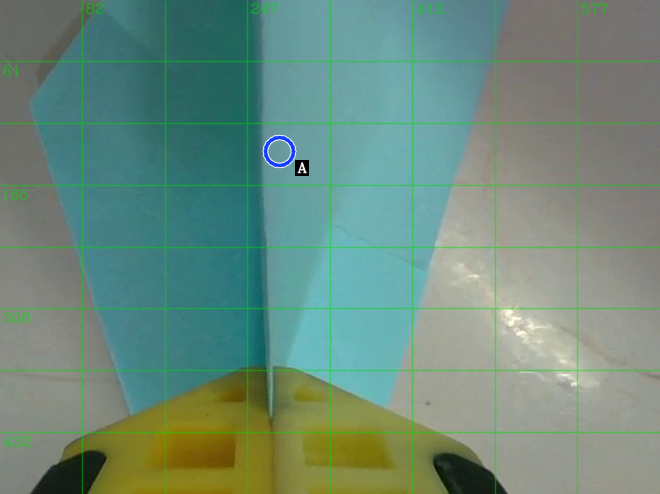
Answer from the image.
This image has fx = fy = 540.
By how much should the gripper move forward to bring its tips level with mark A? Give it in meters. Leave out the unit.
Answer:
0.049
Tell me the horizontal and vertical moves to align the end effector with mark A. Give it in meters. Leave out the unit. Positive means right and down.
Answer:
[0.002, -0.027]
